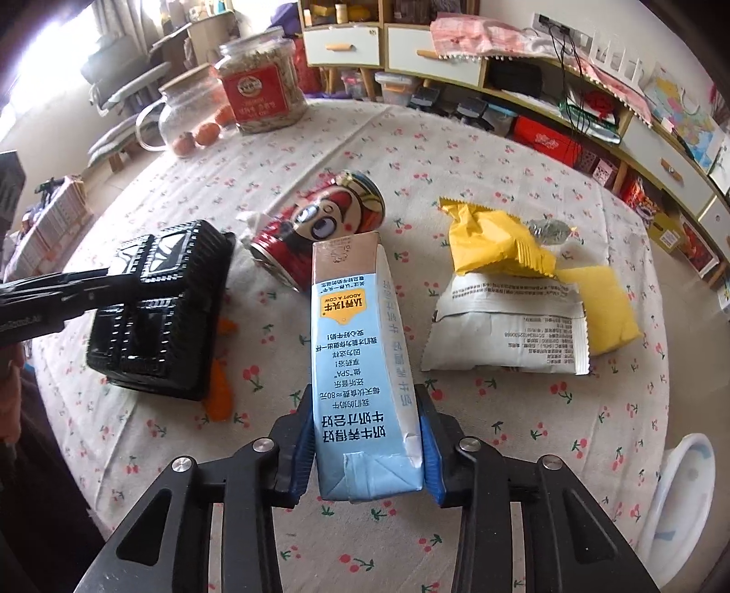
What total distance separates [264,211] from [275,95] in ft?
0.631

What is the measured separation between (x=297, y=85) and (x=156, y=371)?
384 millimetres

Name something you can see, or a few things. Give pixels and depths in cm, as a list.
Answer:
- white wrapper (507, 333): 13.8 cm
- yellow pack (602, 310): 13.9 cm
- foil scrap (550, 231): 17.9 cm
- yellow snack wrapper (493, 237): 14.4 cm
- red drink can (320, 228): 15.9 cm
- light-blue milk carton (356, 356): 10.5 cm

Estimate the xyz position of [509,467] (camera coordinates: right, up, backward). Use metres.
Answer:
(0.043, -0.044, -0.069)

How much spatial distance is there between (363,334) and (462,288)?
81 millimetres

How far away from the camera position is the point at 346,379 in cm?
10.1

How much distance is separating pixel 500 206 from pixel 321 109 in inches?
11.46

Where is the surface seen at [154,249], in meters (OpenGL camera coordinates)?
(-0.139, 0.047, -0.141)

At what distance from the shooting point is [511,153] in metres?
0.262

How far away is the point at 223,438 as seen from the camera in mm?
149

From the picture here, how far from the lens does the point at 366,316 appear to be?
113mm

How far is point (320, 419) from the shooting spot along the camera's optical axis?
95 millimetres

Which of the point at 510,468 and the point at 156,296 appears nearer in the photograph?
the point at 510,468

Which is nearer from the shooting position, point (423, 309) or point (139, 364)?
point (139, 364)

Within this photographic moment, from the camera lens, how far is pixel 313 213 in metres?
0.160

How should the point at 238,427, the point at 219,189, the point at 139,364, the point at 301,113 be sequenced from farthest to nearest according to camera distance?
the point at 301,113, the point at 219,189, the point at 238,427, the point at 139,364

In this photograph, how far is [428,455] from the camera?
8.3cm

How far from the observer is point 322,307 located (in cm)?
11.7
